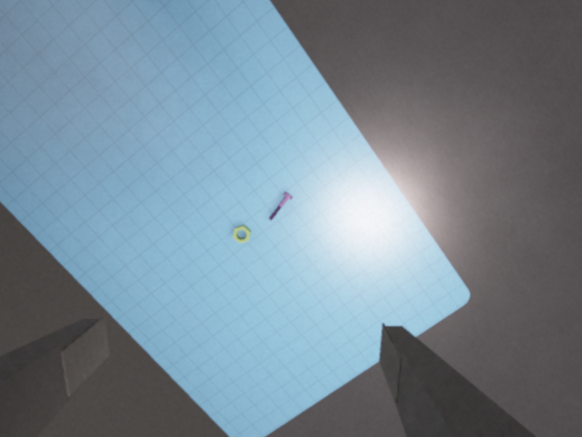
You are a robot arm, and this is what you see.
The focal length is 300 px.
Could you estimate how far the bolt at pixel (x=281, y=205) is from the camera (cm)? Roughly is fine. Write numbers in words.
Answer:
thirty-six centimetres
Pick the farther one: point (x=510, y=192) or point (x=22, y=258).
Answer:
point (x=22, y=258)
Say the depth of the nut at pixel (x=239, y=238). Answer in cm. Roughly is fine. Write numbers in words.
Answer:
thirty-seven centimetres
Do you think point (x=169, y=358) or point (x=423, y=76) is closer to the camera?
Answer:
point (x=423, y=76)
